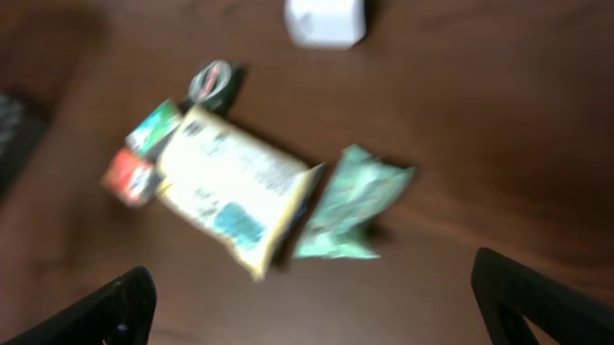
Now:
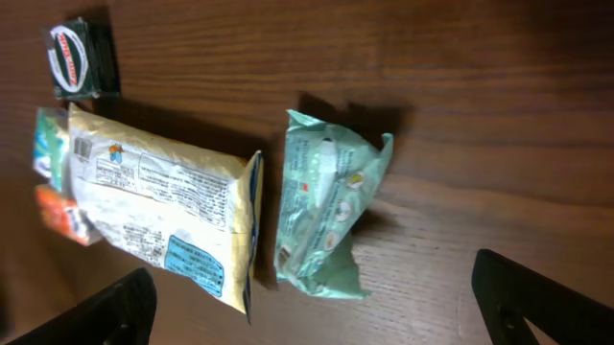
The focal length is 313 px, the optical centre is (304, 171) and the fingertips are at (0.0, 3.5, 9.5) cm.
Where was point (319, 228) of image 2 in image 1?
[355, 208]
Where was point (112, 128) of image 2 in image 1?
[224, 124]
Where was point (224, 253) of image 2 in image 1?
[275, 217]
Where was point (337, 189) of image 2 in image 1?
[374, 187]
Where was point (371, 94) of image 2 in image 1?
[401, 154]
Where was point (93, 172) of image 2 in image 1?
[193, 145]
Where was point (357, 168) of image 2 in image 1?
[391, 176]
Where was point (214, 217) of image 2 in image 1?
[278, 190]
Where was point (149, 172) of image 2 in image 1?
[240, 155]
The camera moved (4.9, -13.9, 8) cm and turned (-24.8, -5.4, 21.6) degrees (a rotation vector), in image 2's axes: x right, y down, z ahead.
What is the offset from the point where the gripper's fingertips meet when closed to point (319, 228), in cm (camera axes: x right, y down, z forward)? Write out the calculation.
In image 1: (355, 208)
Lens distortion: small
Corrected for the turn = (355, 208) rotated by (24.8, 5.4, -21.6) degrees = (374, 42)
Shift in y = 42 - 228 = -186 px
Pixels from centre = 42 - 171 = -129 px
Depth = (focal length * move down - pixels from centre * move ahead) / shift = (313 * (-13.9) - (-129) * 8) / (-186) = (-4350.7 - (-1032)) / (-186) = -3318.7 / (-186) = 17.8 cm
Right of the camera = (x - centre x) * depth / focal length = (319 - 304) * 17.8 / 313 = 0.9 cm
Down from the camera = (y - centre y) * depth / focal length = (228 - 171) * 17.8 / 313 = 3.2 cm
From the fingertips = (right, down, depth) - fingertips = (0.9, 3.2, 17.8) - (0.0, 3.5, 9.5) = (0.9, -0.3, 8.3) cm
Between the fingers? no
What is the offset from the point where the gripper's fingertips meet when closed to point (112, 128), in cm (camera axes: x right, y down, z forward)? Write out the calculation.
In image 1: (224, 124)
Lens distortion: small
Corrected for the turn = (224, 124) rotated by (24.8, 5.4, -21.6) degrees = (204, 7)
Shift in y = 7 - 128 = -121 px
Pixels from centre = 7 - 171 = -164 px
Depth = (focal length * move down - pixels from centre * move ahead) / shift = (313 * (-13.9) - (-164) * 8) / (-121) = (-4350.7 - (-1312)) / (-121) = -3038.7 / (-121) = 25.1 cm
Right of the camera = (x - centre x) * depth / focal length = (112 - 304) * 25.1 / 313 = -15.4 cm
Down from the camera = (y - centre y) * depth / focal length = (128 - 171) * 25.1 / 313 = -3.4 cm
From the fingertips = (right, down, depth) - fingertips = (-15.4, -3.4, 25.1) - (0.0, 3.5, 9.5) = (-15.4, -6.9, 15.6) cm
Between the fingers? no
